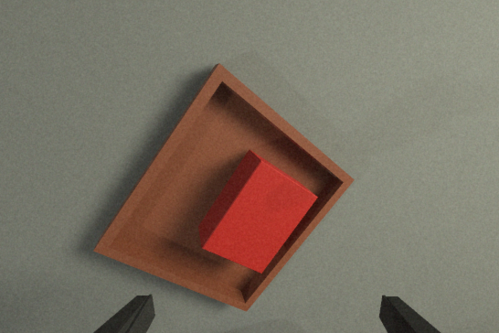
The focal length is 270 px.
Quick one: depth of the block?
It's 188 mm away.
Is the arm lined up on the block, give or take 47 mm? (yes/no)
yes
Relative to the claw's center line in the wrist camera, how far up or down is the tray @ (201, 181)?
36 mm up relative to the gripper axis.
What is the depth value of the tray?
Estimated at 204 mm.
